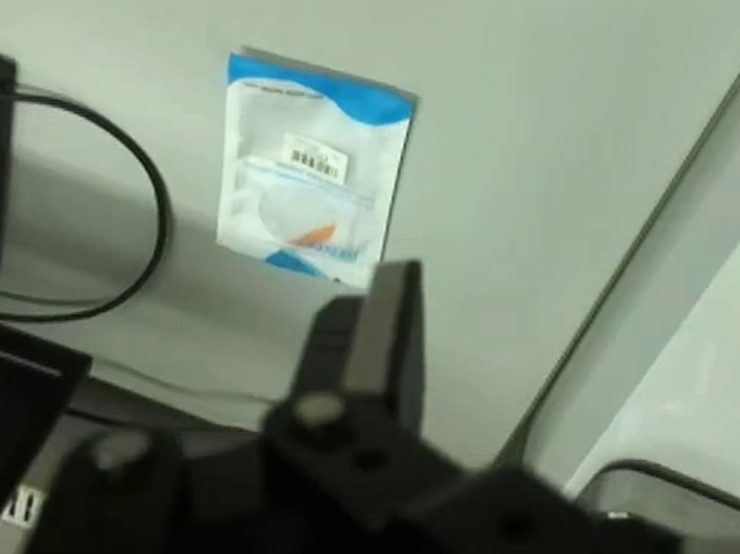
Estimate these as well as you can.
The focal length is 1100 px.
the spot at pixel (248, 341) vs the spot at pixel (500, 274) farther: The spot at pixel (248, 341).
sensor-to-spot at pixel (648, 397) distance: 28.4 inches.
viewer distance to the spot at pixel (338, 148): 33.9 inches.
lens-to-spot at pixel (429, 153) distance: 33.0 inches.
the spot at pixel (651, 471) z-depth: 30.0 inches.
